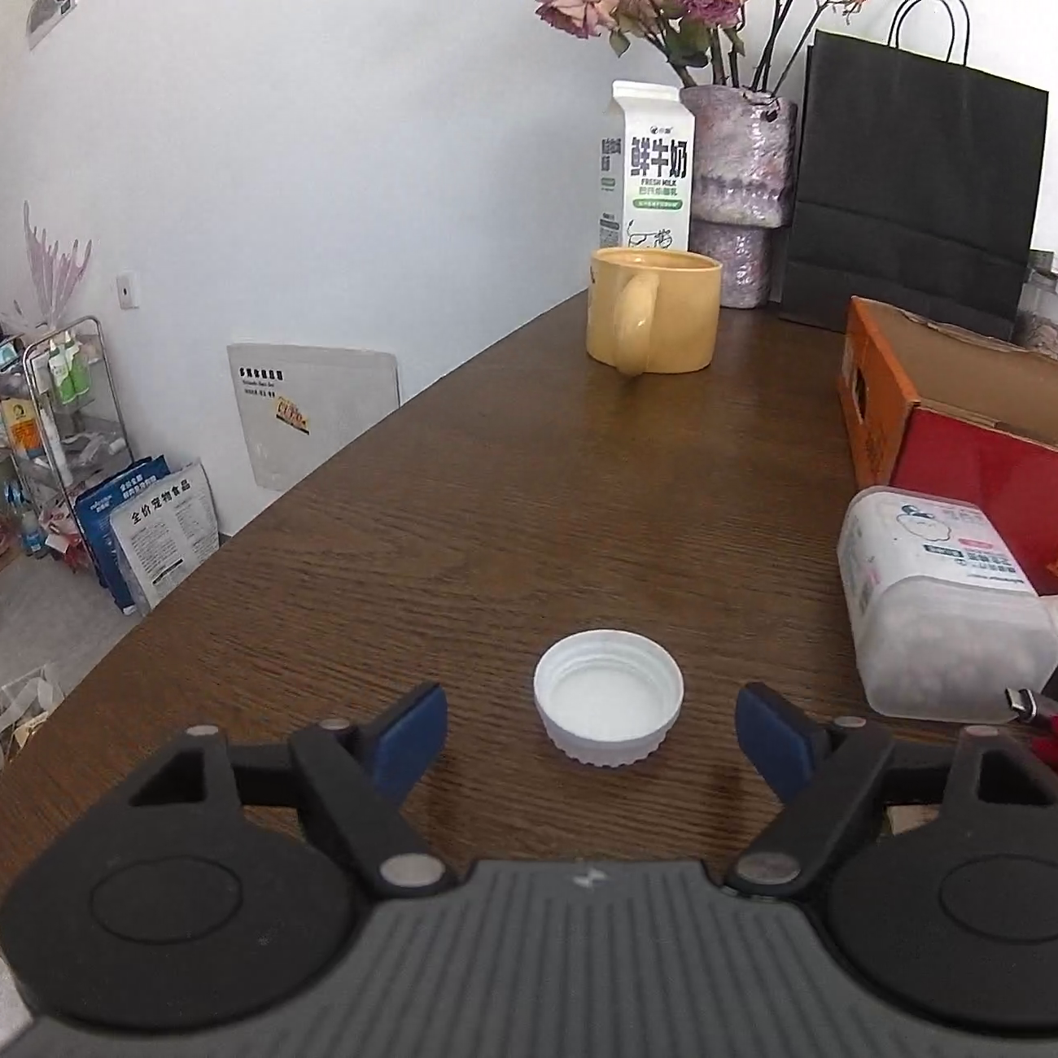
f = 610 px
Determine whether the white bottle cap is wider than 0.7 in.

yes

